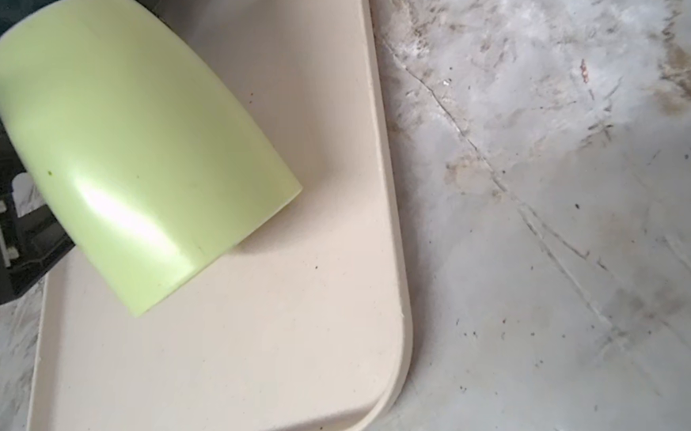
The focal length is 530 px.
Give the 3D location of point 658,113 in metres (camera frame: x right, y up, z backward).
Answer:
(0.108, 0.033, -0.165)

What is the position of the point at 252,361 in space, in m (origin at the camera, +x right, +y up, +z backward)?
(-0.041, -0.062, -0.269)

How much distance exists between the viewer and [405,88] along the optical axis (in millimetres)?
243

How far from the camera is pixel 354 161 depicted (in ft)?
0.832

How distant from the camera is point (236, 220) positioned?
0.688 feet

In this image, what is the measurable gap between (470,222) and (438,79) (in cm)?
6.5

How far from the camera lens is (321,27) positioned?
11.36 inches

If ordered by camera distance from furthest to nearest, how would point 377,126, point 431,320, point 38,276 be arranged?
point 38,276, point 377,126, point 431,320

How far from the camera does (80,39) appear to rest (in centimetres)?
22.0

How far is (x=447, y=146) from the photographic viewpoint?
0.220 meters

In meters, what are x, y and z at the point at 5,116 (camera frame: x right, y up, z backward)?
(-0.126, 0.037, -0.228)

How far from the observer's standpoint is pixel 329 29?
284 mm

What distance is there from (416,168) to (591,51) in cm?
8.5

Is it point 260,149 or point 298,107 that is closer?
point 260,149

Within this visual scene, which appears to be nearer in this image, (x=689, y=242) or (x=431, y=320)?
(x=689, y=242)

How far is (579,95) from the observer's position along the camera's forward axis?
0.185 metres

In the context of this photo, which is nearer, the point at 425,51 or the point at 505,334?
the point at 505,334

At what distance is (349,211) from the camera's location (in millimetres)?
248

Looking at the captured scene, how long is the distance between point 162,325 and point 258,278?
7.4 centimetres

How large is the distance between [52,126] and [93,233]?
0.040m

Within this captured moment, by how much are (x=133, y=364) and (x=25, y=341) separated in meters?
0.139

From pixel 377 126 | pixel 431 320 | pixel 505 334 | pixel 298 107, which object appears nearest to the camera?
pixel 505 334
